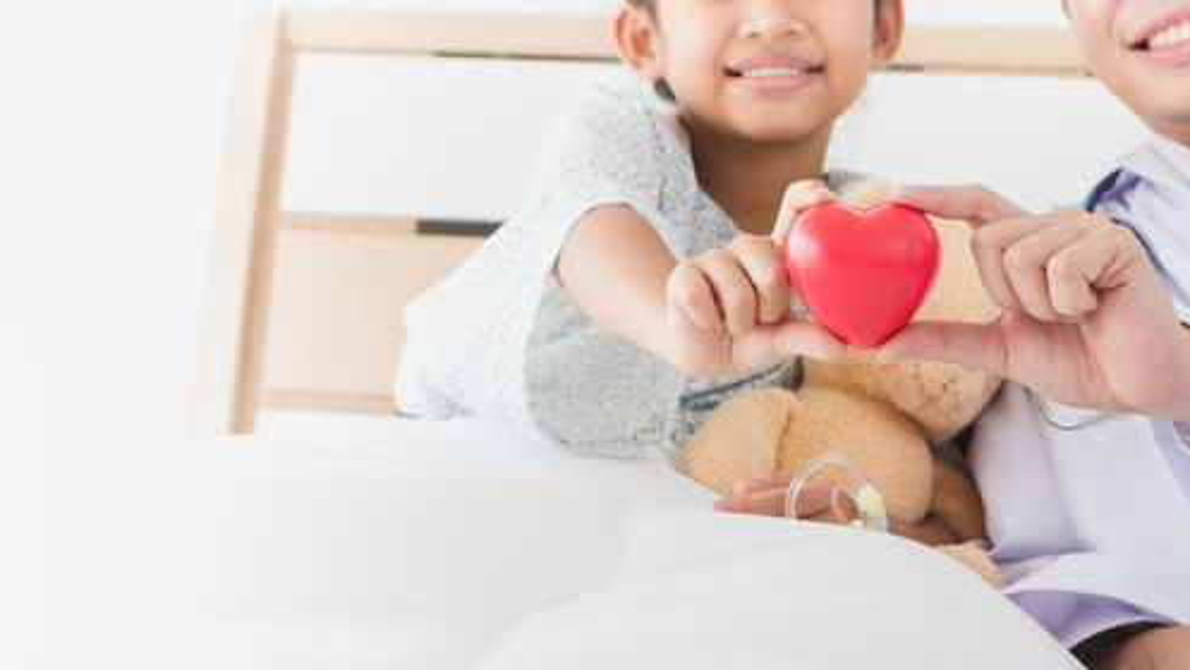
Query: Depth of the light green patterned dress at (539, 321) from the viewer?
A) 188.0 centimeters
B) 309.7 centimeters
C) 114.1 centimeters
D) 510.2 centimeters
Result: C)
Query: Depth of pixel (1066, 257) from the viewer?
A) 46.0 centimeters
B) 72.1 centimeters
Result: B)
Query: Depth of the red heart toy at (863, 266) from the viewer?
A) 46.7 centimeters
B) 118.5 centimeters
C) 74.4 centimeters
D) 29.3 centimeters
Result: C)
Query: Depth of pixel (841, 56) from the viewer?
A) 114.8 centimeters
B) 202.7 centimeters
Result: A)
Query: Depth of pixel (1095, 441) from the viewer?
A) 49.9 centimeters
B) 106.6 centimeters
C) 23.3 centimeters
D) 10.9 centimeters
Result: B)
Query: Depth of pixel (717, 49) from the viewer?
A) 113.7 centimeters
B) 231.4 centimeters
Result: A)
